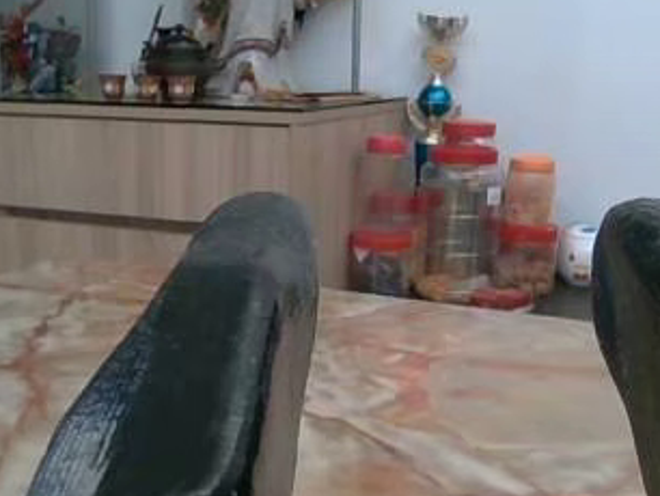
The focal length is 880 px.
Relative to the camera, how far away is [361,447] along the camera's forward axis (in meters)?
0.531

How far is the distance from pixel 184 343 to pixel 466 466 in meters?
0.470

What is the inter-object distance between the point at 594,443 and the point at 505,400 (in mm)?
79

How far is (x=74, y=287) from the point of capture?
2.876 ft

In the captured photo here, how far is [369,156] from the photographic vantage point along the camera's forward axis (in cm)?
137.9

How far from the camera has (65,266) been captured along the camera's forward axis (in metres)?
0.948

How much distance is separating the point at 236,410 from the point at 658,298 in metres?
0.041

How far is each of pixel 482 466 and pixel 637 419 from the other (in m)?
0.438

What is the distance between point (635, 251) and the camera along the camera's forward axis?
84mm

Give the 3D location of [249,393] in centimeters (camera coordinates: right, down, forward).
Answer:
(-0.6, 1.0, 6.1)

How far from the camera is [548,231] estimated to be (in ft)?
4.681

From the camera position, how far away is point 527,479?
49.7 centimetres

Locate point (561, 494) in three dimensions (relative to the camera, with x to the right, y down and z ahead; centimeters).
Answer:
(12.8, 13.7, 48.1)

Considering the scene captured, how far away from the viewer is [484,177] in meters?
1.374

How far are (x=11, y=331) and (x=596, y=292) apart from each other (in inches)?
27.88

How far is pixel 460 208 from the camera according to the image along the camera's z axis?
1412 mm

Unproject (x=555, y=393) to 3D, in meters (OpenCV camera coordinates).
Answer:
(0.163, 0.106, 0.631)

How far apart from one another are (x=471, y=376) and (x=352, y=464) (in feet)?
0.595
